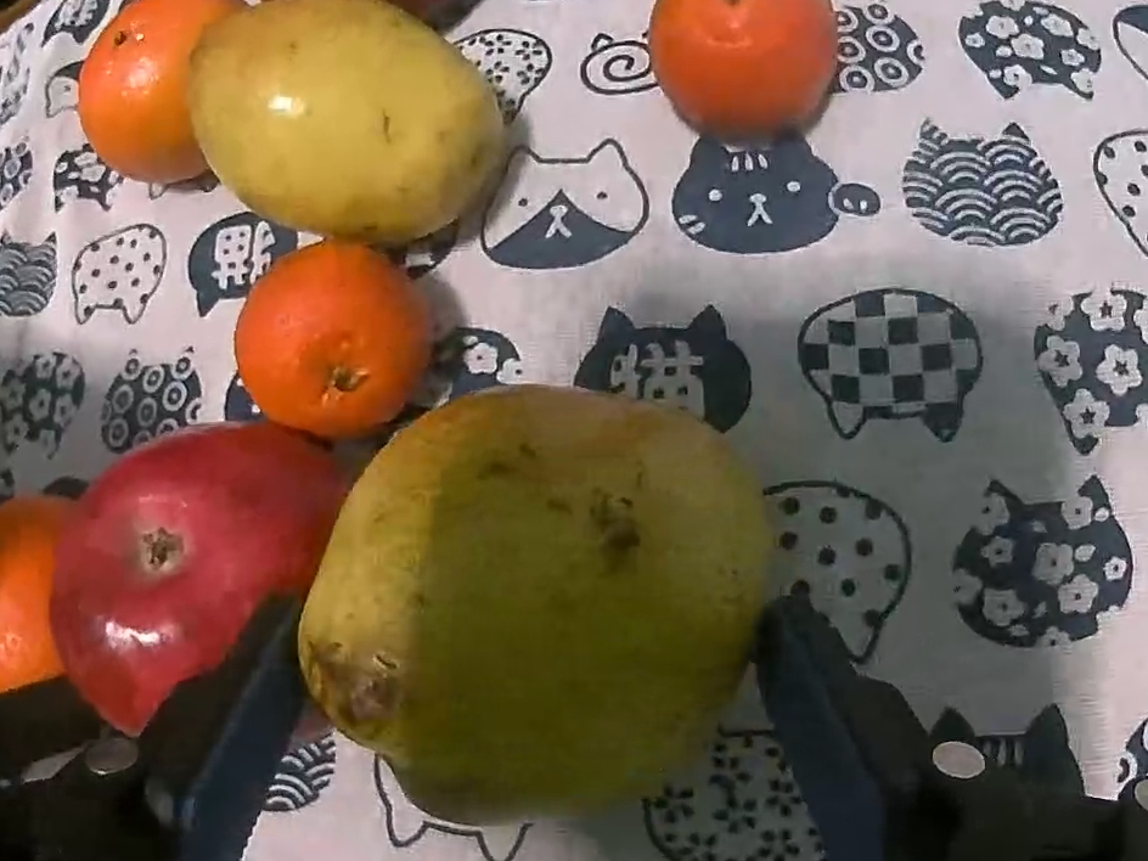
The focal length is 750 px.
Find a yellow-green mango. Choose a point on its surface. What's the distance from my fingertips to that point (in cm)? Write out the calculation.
Where the fingertips would meet: pixel (541, 624), depth ≈ 12.9 cm
Yellow-green mango: pixel (538, 590), depth ≈ 9.5 cm
Forward = object depth − fingertip depth = 9.5 − 12.9 = -3.4 cm
Right of the fingertips ≈ -0.1 cm
Down from the fingertips ≈ -1.4 cm
Straight-line distance = √(forward² + right² + down²) = √((-3.4)² + (-0.1)² + (-1.4)²) = 3.7 cm
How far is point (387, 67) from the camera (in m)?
0.144
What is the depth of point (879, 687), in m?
0.087
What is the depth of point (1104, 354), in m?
0.127
